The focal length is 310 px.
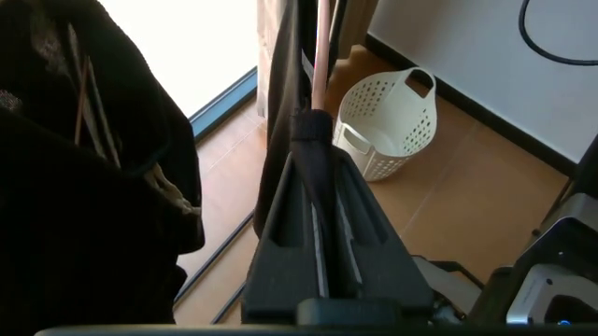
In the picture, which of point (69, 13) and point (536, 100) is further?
point (536, 100)

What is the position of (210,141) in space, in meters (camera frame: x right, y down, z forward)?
(-0.397, -0.123, 1.413)

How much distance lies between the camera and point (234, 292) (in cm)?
114.9

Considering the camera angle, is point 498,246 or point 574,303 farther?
point 498,246

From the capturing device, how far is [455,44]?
4.560ft

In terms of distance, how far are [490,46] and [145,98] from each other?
4.718 feet

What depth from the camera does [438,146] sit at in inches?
58.06

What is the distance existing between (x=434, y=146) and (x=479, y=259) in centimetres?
54.4

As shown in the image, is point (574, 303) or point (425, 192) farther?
point (425, 192)

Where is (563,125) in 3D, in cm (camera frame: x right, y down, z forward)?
(118.4, -18.6, 132.2)

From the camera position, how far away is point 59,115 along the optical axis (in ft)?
1.022

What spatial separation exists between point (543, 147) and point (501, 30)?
611 millimetres

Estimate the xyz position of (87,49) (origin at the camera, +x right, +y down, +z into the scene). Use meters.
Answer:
(-0.232, -0.131, 0.334)

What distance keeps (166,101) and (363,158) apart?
0.864 metres

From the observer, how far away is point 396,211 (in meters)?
1.320

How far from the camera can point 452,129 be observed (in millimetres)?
1519

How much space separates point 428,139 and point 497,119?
0.595 metres

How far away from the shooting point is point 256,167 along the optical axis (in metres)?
1.371

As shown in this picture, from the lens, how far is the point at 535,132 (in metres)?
1.416

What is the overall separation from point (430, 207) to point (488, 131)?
56.1 centimetres

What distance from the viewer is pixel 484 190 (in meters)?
1.386
